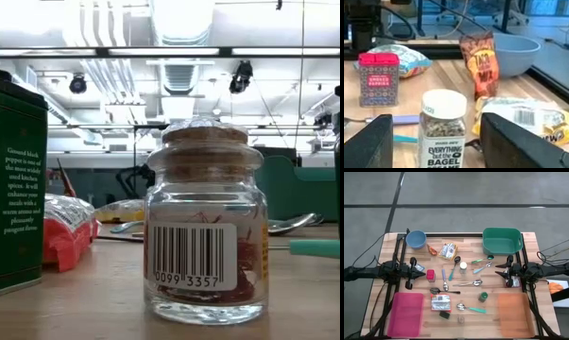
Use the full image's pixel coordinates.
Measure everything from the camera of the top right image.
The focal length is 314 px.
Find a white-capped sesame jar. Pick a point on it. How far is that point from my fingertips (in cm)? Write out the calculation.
Where the fingertips would meet: pixel (444, 130), depth ≈ 10.9 cm
White-capped sesame jar: pixel (444, 142), depth ≈ 31.2 cm
Forward = object depth − fingertip depth = 31.2 − 10.9 = 20.3 cm
Right of the fingertips ≈ 2.0 cm
Down from the fingertips ≈ 4.7 cm
Total distance = √(forward² + right² + down²) = √(20.3² + 2.0² + 4.7²) = 20.9 cm
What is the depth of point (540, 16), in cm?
517.8
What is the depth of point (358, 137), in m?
0.086
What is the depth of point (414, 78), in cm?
65.6
